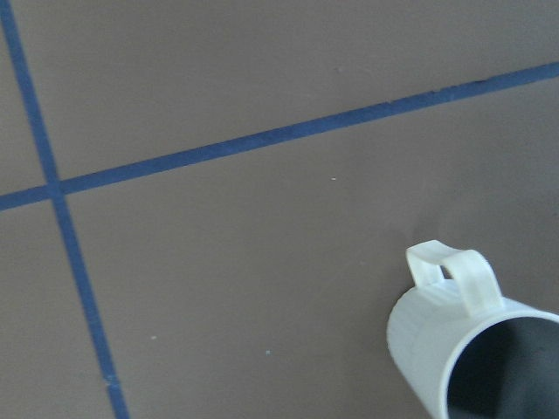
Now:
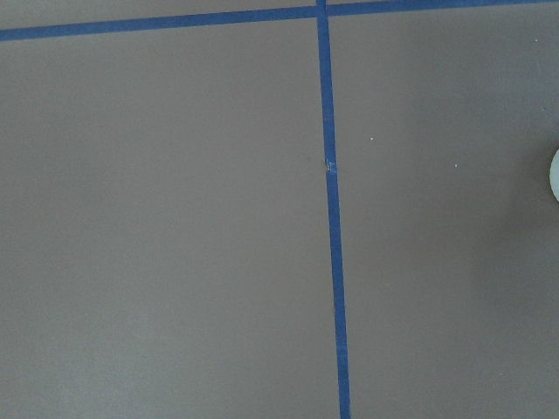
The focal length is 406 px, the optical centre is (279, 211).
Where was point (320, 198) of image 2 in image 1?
out of view
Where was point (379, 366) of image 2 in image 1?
out of view
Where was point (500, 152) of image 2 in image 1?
[319, 324]
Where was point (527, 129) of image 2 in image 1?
[348, 290]
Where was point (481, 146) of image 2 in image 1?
[294, 321]
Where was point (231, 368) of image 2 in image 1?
out of view
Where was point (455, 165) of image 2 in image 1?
[266, 351]
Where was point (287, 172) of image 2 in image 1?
[56, 396]
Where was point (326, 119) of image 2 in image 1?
[90, 322]
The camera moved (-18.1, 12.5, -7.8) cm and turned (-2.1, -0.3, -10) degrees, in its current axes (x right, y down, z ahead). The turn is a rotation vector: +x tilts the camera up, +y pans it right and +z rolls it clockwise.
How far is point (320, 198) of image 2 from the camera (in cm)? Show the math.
Match in image 1: out of view, so can't triangulate
Depth ≈ 36.6 cm
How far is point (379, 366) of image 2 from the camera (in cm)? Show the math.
Match in image 1: out of view, so can't triangulate
Depth ≈ 37.7 cm
